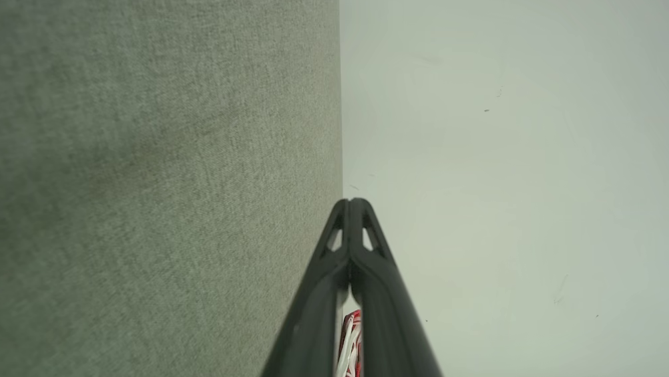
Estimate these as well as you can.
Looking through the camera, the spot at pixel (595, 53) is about 326 mm away.
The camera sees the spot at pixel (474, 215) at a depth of 428 mm.
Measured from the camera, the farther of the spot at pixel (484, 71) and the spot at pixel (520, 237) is the spot at pixel (520, 237).
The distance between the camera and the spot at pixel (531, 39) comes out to 340 mm.
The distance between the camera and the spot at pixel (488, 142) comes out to 381 mm.
